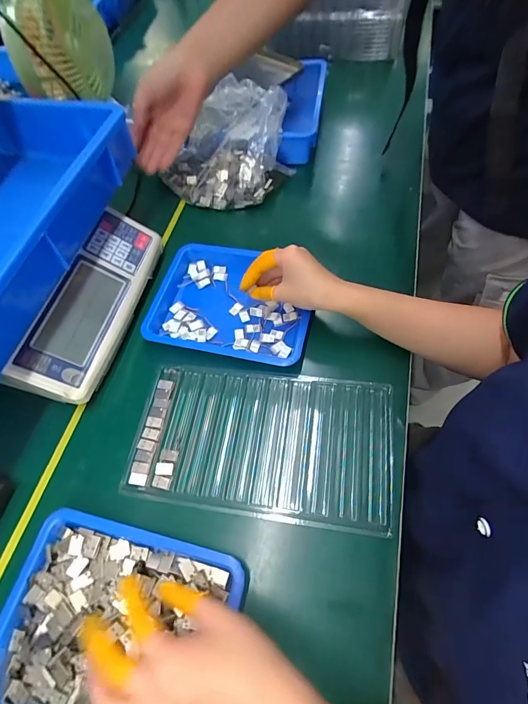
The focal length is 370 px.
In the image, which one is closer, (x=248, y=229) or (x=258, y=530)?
(x=258, y=530)

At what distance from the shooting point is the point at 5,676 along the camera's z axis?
330 millimetres

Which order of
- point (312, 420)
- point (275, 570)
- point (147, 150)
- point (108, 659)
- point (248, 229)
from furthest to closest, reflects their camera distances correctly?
point (248, 229) > point (147, 150) > point (312, 420) > point (275, 570) > point (108, 659)

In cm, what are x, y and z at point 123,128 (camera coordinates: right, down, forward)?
(-17.9, -28.5, 46.8)

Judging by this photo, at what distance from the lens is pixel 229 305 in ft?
1.706

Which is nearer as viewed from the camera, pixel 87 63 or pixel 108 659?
pixel 108 659

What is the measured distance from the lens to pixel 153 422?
0.442m

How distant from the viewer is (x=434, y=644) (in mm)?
276

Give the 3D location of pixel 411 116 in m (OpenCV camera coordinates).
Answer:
(0.223, -0.358, 0.557)

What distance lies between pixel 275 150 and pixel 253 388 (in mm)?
408

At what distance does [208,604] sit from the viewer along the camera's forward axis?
28.1 cm

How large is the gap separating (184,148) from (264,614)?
632mm

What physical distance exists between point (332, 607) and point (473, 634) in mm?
152

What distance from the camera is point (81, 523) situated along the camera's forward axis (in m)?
0.380

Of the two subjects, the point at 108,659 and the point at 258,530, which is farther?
the point at 258,530

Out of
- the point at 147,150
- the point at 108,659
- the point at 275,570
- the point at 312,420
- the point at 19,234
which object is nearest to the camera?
the point at 108,659

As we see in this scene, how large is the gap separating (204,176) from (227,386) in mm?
393

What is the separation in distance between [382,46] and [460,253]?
0.535 m

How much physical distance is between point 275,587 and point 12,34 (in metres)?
0.912

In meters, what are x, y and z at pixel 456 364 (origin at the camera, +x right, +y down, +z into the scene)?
(0.217, 0.014, 0.413)

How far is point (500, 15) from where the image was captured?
0.360 metres

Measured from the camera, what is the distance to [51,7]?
0.640 metres

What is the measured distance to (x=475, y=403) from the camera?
291 mm
